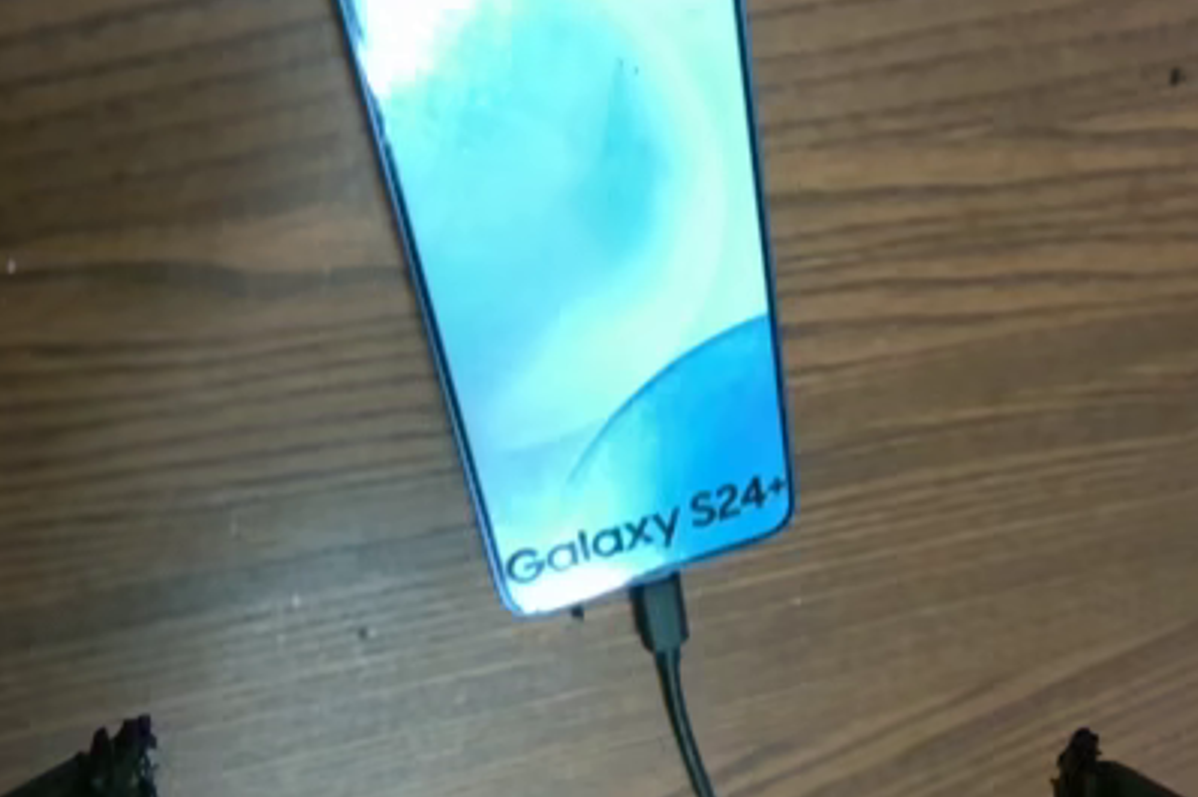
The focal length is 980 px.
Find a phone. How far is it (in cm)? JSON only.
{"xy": [543, 22], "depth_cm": 18.1}
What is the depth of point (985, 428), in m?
0.261
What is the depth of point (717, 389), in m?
0.220
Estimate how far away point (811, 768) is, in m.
0.290
